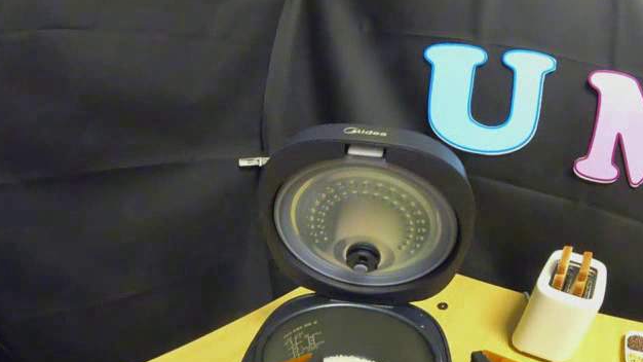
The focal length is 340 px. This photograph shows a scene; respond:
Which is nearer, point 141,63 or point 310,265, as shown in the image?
point 310,265

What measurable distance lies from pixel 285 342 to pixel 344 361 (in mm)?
103

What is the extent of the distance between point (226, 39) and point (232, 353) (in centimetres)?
91.6

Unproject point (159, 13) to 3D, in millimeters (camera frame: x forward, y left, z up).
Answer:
(703, 473, 511)

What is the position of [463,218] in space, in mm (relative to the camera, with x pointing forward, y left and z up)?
(294, -137, -41)

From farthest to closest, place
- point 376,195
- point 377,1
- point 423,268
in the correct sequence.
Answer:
point 377,1, point 423,268, point 376,195

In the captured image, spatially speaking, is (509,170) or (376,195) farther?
(509,170)

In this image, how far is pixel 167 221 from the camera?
2.830ft

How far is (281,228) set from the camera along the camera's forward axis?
1.248 feet

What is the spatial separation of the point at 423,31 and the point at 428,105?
0.809ft

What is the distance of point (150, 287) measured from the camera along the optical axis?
0.822 metres

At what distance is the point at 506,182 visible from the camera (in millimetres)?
695

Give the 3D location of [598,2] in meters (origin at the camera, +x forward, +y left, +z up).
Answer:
(0.462, -0.612, 0.529)

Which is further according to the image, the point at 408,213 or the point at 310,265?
the point at 310,265

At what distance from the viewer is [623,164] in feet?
1.653

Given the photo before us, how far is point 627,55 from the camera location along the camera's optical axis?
1.480ft

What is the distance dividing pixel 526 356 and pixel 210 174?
0.952 m

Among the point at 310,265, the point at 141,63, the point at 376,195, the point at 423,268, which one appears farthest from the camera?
the point at 141,63

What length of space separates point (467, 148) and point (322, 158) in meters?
0.577

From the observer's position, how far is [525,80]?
25.08 inches

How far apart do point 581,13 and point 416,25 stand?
451 millimetres

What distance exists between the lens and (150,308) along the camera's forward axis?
81.8 centimetres

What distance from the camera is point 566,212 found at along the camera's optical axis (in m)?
0.604
